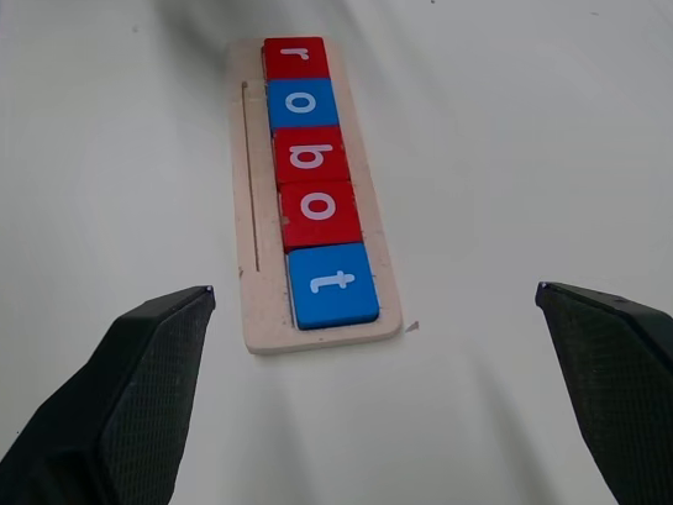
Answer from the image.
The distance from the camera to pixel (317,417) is 177 millimeters.
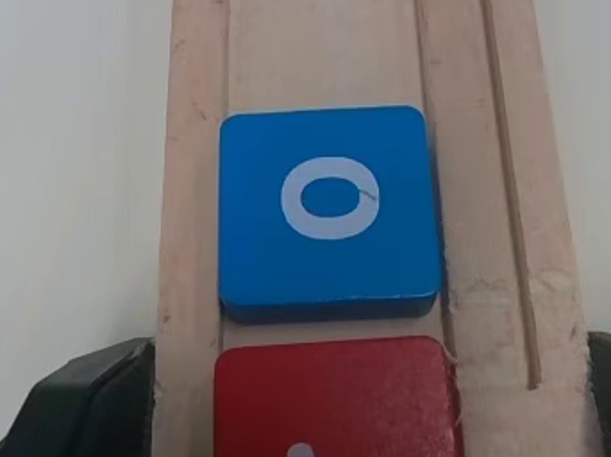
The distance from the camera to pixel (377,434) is 87 millimeters.
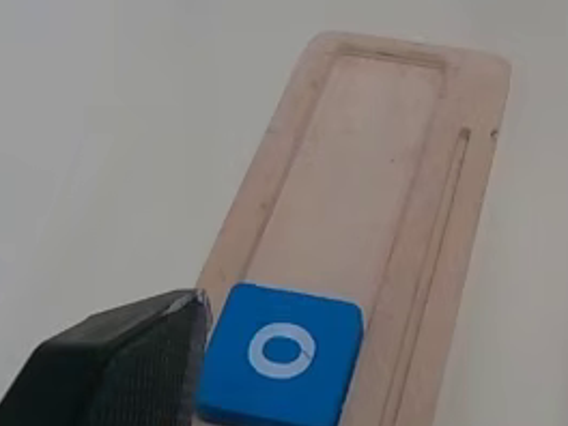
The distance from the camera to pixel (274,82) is 250 millimeters.
